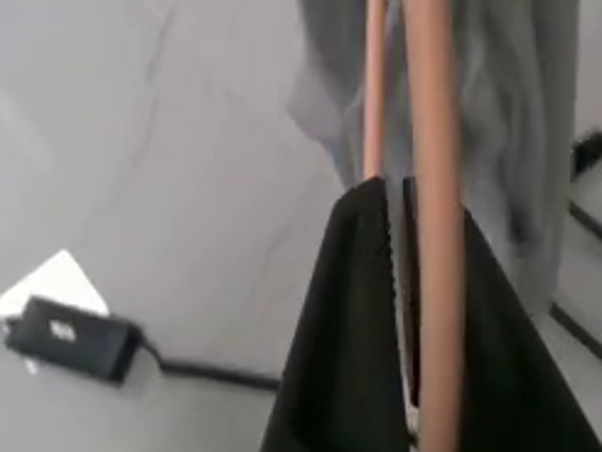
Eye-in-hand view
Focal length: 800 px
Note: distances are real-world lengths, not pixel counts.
> how far between the spot at (595, 264) and the spot at (47, 372)
2.9 feet
> Could you estimate how far the spot at (205, 62) is from the camera?
5.1 feet
> the depth at the spot at (192, 347)?
4.2 feet
> Estimate depth: the spot at (11, 82).
5.4 feet
> Could you estimate how far the spot at (99, 190) is from the camera?
4.8 feet
> Give me the range from the camera to the spot at (595, 264).
3.9 feet
> What's the distance from my viewpoint to the spot at (47, 372)?
4.3 feet
> Let me know the depth of the spot at (254, 52).
5.1 feet
